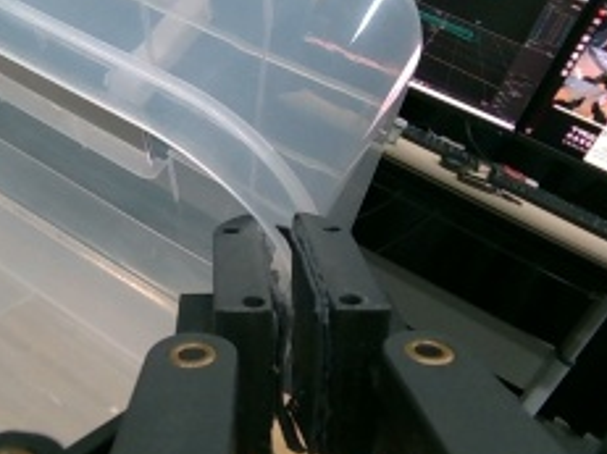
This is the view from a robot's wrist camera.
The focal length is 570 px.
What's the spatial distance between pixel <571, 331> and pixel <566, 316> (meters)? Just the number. 0.37
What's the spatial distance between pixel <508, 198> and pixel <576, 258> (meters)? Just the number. 0.23
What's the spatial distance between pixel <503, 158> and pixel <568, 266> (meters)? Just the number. 0.60
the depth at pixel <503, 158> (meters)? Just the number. 1.59
